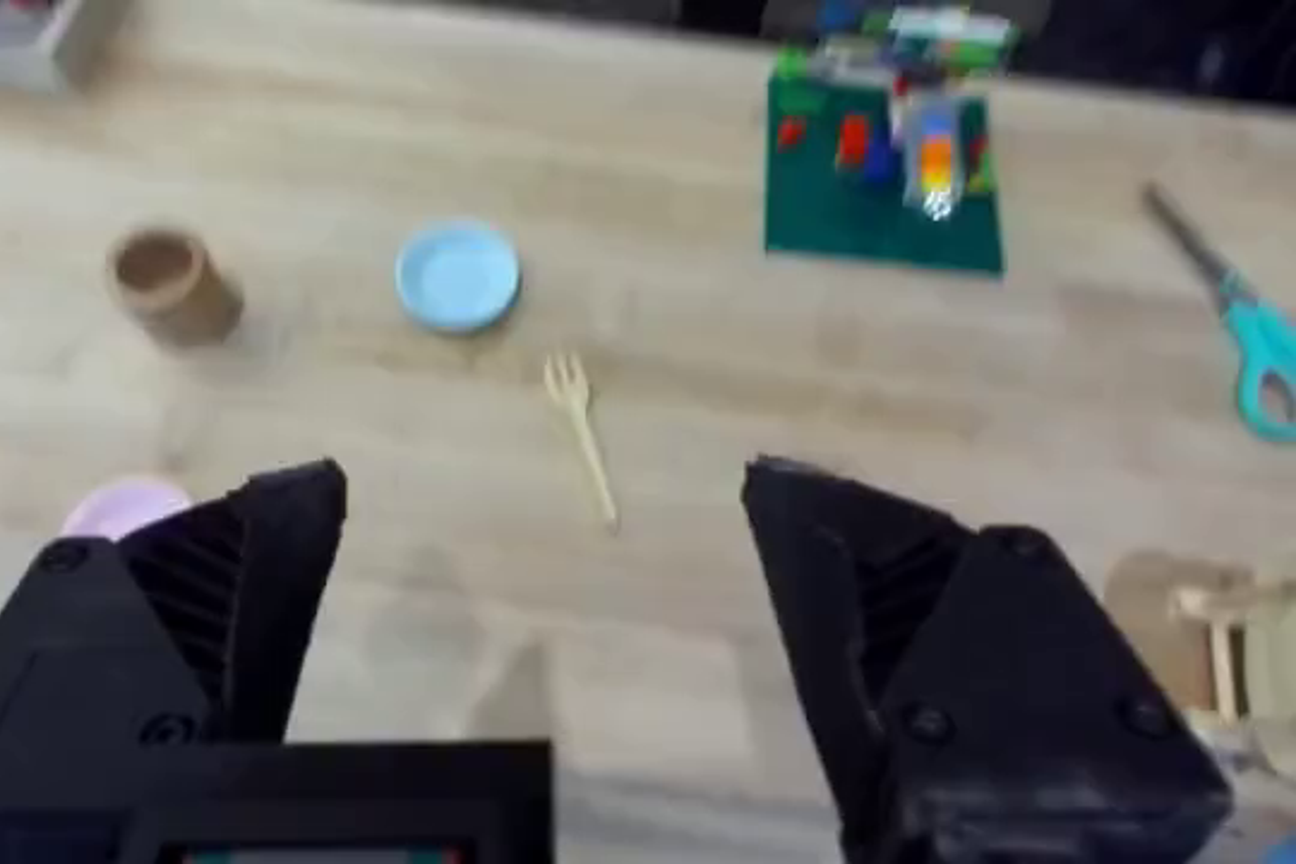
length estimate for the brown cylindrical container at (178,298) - 7.7 cm.
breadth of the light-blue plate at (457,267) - 7.9 cm.
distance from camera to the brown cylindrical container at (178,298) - 50.4 cm.
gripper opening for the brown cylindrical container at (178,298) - 5.4 cm.
